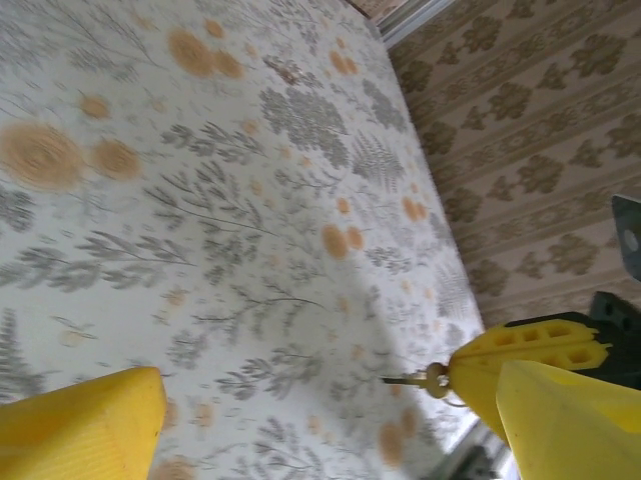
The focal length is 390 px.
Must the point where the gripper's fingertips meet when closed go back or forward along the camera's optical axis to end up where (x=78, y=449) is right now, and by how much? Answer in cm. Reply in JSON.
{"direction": "back", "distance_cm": 3.0}

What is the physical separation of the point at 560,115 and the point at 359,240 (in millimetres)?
441

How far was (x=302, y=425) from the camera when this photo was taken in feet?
0.971

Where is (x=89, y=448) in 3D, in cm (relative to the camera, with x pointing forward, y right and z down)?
(6.7, -4.1, 3.6)

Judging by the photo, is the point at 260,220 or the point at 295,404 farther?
the point at 260,220

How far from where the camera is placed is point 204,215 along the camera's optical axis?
0.293 meters

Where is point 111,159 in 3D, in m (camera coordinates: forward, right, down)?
(0.251, -0.137, -0.053)

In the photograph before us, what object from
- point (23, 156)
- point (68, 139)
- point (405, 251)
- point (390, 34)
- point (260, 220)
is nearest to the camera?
point (23, 156)

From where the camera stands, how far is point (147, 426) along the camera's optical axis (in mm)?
87

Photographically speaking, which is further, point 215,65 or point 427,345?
point 427,345

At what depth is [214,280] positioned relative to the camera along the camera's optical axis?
0.919ft

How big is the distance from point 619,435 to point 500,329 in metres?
0.141

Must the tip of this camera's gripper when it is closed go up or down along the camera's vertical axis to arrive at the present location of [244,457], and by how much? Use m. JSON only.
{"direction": "down", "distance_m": 0.107}

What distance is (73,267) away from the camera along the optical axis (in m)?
0.213

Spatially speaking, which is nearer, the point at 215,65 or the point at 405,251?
the point at 215,65

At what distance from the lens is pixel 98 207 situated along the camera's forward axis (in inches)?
9.22

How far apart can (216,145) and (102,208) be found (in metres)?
0.118

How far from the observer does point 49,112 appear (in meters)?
0.231

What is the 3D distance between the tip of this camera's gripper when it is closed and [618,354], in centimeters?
13.5

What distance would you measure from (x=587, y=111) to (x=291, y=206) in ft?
1.740

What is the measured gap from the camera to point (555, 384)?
7.7 cm

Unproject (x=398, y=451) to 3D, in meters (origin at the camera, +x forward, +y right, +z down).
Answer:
(0.372, 0.071, 0.203)

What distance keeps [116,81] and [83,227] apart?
0.116m

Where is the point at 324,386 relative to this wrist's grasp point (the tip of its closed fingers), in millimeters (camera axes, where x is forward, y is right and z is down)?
(234, -2, 89)

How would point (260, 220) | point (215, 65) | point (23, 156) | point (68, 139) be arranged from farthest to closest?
1. point (215, 65)
2. point (260, 220)
3. point (68, 139)
4. point (23, 156)

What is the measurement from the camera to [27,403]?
0.073m
